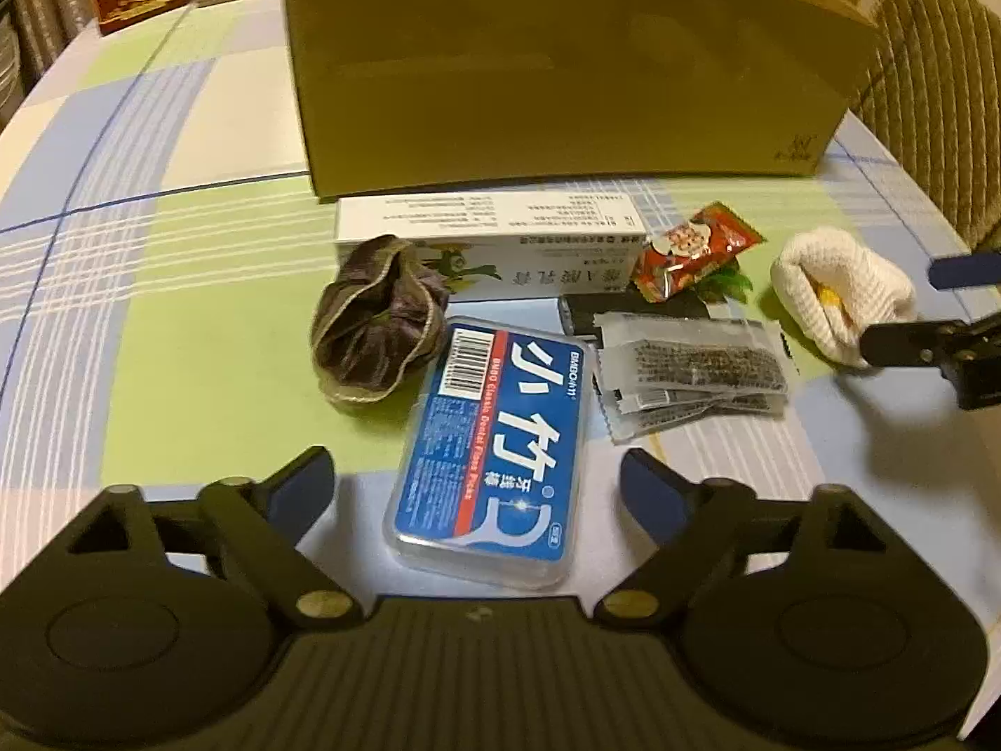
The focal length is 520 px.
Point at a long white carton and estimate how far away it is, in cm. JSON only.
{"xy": [493, 234], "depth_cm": 20.1}
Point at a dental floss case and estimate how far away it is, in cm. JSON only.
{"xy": [493, 449], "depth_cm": 15.4}
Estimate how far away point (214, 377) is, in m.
0.194
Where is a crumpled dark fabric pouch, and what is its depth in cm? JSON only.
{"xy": [377, 323], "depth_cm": 16.6}
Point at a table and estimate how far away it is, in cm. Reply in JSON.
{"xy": [139, 317], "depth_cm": 20.7}
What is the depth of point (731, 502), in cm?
8.8
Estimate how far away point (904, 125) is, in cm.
62.5
